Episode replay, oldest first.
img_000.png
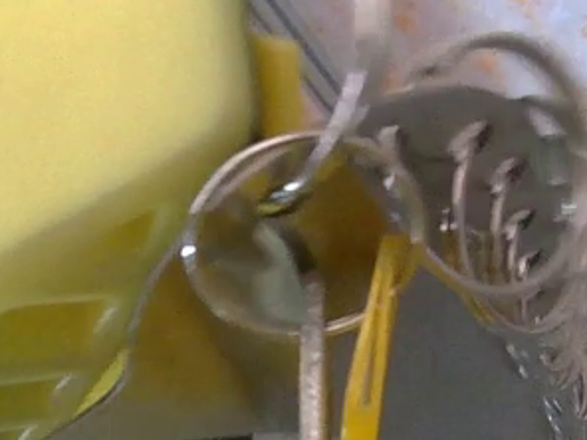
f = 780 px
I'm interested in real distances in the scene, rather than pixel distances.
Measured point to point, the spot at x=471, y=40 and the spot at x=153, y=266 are sixty-three centimetres apart.
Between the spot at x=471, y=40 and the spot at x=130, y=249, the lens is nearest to the spot at x=130, y=249.
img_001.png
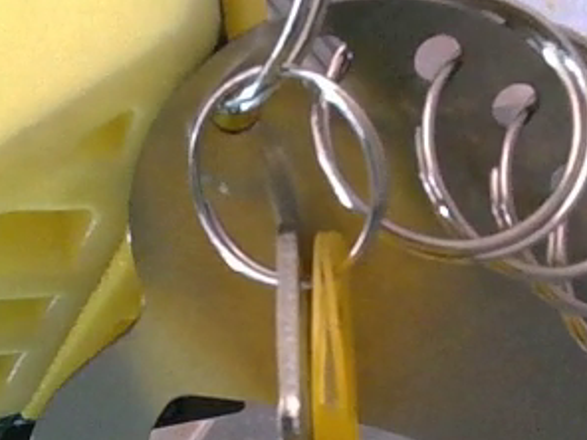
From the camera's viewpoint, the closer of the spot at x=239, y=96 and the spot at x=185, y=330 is the spot at x=239, y=96.
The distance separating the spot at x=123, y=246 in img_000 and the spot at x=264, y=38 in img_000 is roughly two centimetres.
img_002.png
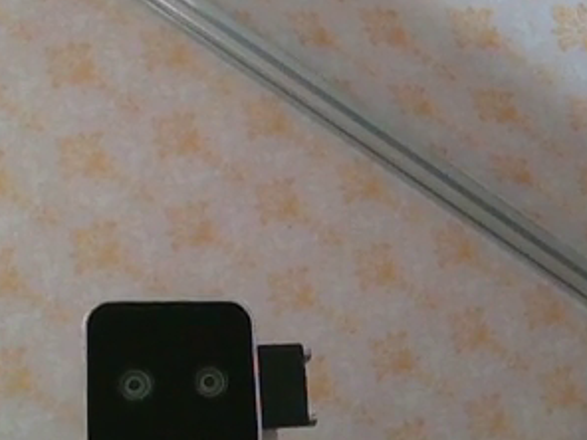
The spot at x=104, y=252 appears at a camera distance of seventy-six centimetres.
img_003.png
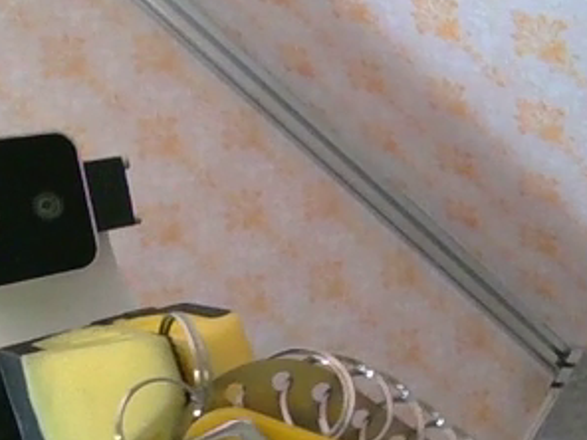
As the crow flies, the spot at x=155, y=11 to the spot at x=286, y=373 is seventy-seven centimetres.
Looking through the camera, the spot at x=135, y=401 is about fifteen centimetres away.
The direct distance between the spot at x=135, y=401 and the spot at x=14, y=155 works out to ten centimetres.
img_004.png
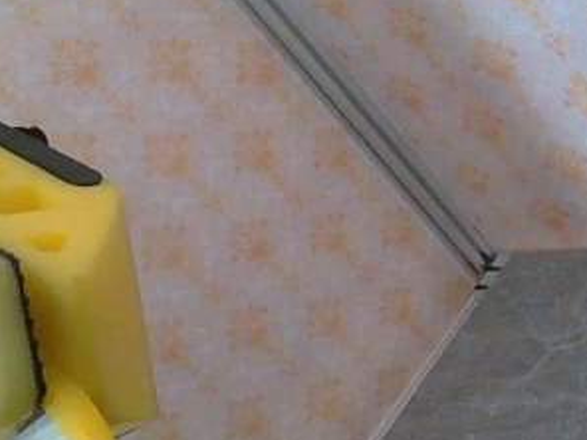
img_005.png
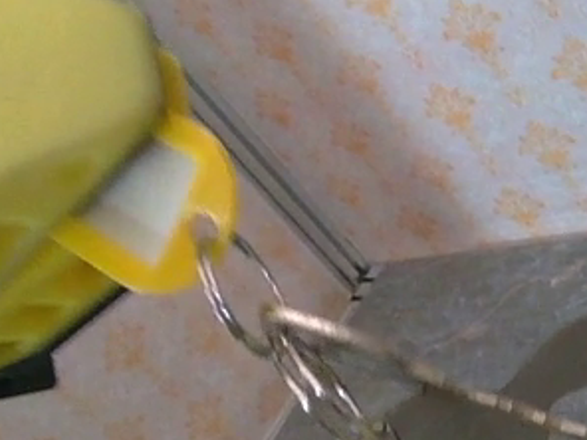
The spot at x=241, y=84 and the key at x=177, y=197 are seventy-seven centimetres apart.
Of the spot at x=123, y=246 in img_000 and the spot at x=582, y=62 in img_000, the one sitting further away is the spot at x=582, y=62 in img_000.
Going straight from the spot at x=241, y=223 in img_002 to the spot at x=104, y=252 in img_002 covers fourteen centimetres.
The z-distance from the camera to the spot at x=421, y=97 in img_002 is seventy-six centimetres.
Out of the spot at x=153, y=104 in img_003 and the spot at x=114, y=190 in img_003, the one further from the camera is the spot at x=153, y=104 in img_003.
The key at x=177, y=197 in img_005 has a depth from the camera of ten centimetres.
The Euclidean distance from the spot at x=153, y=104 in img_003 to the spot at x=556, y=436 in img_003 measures fifty-six centimetres.
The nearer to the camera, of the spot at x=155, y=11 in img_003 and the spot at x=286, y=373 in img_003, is the spot at x=286, y=373 in img_003.
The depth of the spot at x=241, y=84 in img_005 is eighty-five centimetres.
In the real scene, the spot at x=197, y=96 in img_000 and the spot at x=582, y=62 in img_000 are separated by sixty-three centimetres, point to point.
